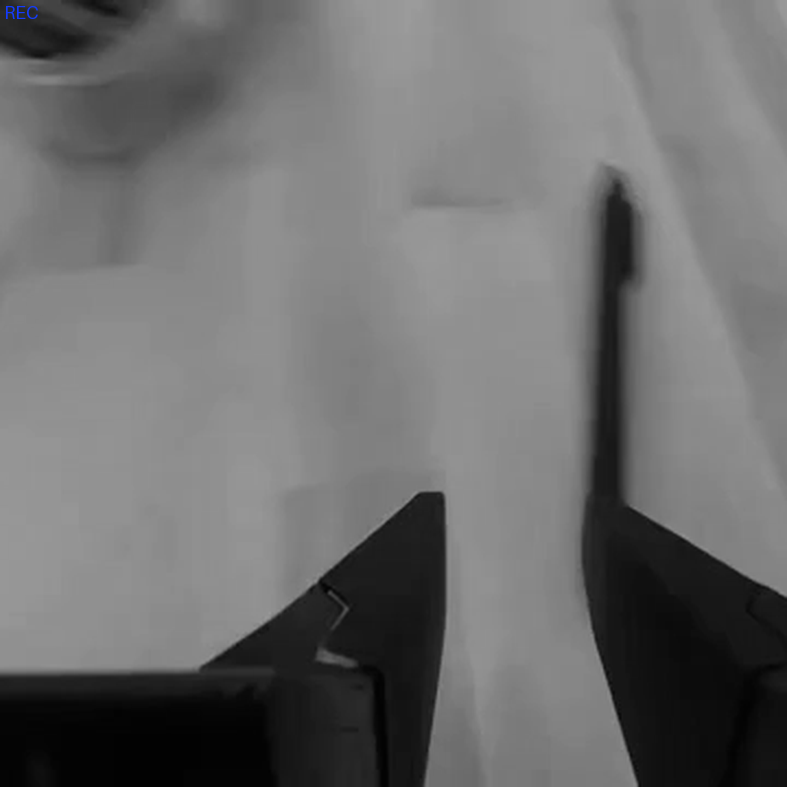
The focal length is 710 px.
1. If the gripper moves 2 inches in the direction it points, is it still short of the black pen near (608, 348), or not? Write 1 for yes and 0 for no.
1
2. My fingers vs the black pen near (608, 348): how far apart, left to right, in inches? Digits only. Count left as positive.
-1.4
